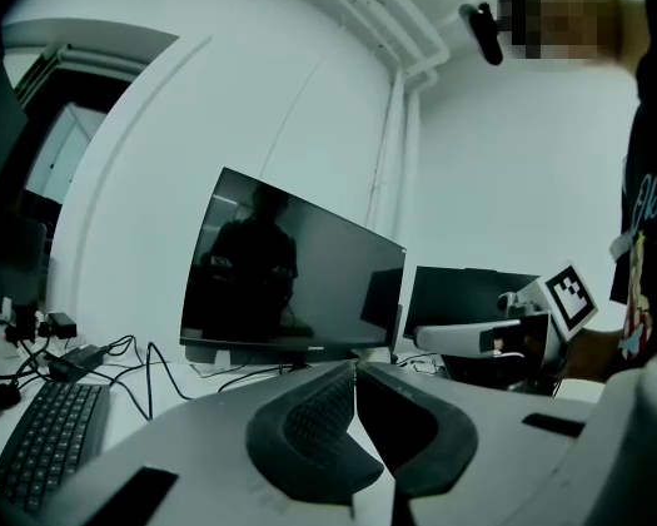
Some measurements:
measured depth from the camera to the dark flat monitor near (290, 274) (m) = 0.434
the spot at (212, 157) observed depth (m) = 0.524
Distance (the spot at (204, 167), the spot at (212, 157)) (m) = 0.042
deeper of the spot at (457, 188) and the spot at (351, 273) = spot at (457, 188)
